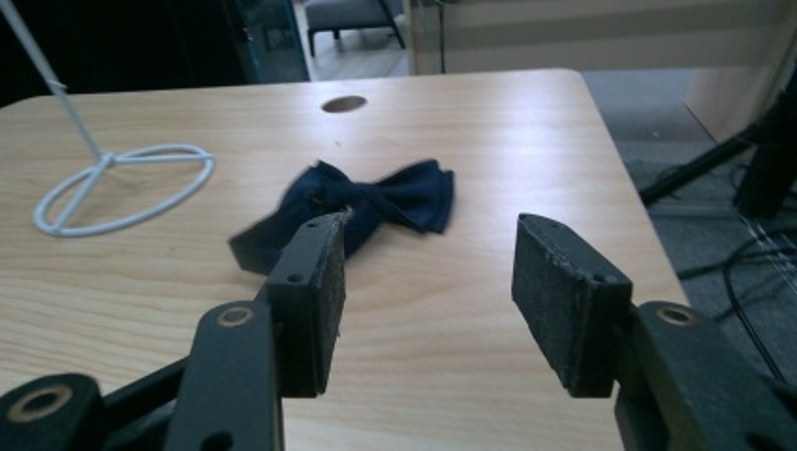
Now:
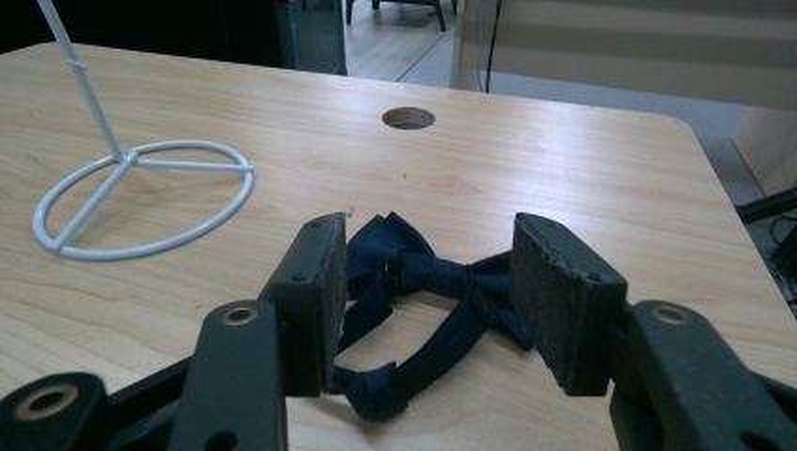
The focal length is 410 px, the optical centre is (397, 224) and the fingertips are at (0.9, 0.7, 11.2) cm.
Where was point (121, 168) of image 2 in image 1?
[101, 165]
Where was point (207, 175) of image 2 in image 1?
[174, 168]
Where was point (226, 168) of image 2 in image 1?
[189, 157]
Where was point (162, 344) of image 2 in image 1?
[147, 275]
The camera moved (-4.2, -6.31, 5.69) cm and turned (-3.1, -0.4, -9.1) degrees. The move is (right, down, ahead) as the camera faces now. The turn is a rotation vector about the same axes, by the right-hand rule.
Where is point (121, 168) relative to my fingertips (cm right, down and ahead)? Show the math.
In image 1: (101, 165)
Lens distortion: small
With the camera's turn undone = (101, 165) rotated by (3.1, 0.4, 9.1) degrees = (117, 96)
Disparity in y = 96 - 168 = -72 px
Pixels from centre = 96 - 224 = -128 px
Depth = (focal length * move down - pixels from centre * move ahead) / disparity = (410 * (-6.31) - (-128) * 5.69) / (-72) = (-2587.1 - (-728.32)) / (-72) = -1858.78 / (-72) = 25.8 cm
Right of the camera ~ -17.6 cm
Down from the camera ~ -3.6 cm
From the fingertips = (right, down, depth) - fingertips = (-17.6, -3.6, 25.8) - (0.9, 0.7, 11.2) = (-18.5, -4.3, 14.6) cm
Between the fingers? no
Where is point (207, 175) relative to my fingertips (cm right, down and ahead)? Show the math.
In image 1: (174, 168)
Lens distortion: small
With the camera's turn undone = (174, 168) rotated by (3.1, 0.4, 9.1) degrees = (189, 111)
Disparity in y = 111 - 175 = -64 px
Pixels from centre = 111 - 224 = -113 px
Depth = (focal length * move down - pixels from centre * move ahead) / disparity = (410 * (-6.31) - (-113) * 5.69) / (-64) = (-2587.1 - (-642.97)) / (-64) = -1944.13 / (-64) = 30.4 cm
Right of the camera = (x - centre x) * depth / focal length = (207 - 397) * 30.4 / 410 = -14.1 cm
Down from the camera = (y - centre y) * depth / focal length = (175 - 224) * 30.4 / 410 = -3.6 cm
From the fingertips = (right, down, depth) - fingertips = (-14.1, -3.6, 30.4) - (0.9, 0.7, 11.2) = (-15.0, -4.3, 19.2) cm
Between the fingers? no
